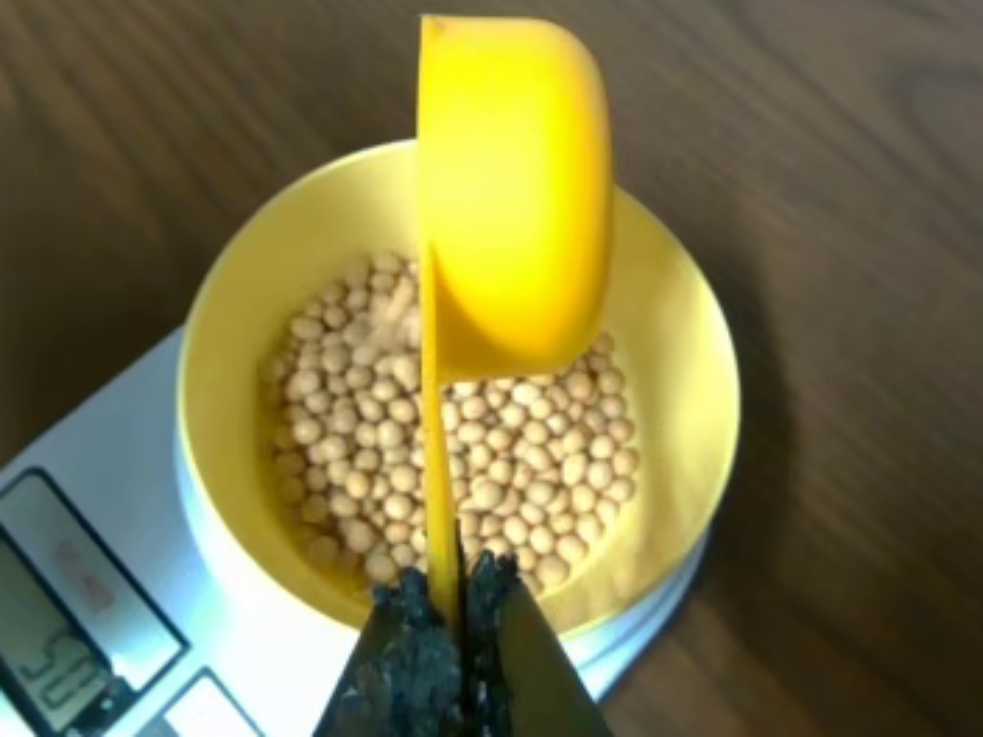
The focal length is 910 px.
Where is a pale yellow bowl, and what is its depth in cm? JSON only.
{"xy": [339, 216], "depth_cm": 22.3}
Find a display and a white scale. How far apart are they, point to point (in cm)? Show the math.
Display: pixel (54, 663), depth ≈ 22.7 cm
White scale: pixel (110, 676), depth ≈ 22.5 cm
Offset across the image ≈ 1.5 cm
Depth offset = 22.7 − 22.5 = 0.2 cm
Distance = √(offset across the image² + depth offset²) = √(1.5² + 0.2²) = 1.5 cm
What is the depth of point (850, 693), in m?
0.244
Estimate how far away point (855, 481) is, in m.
0.270
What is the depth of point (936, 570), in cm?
25.9
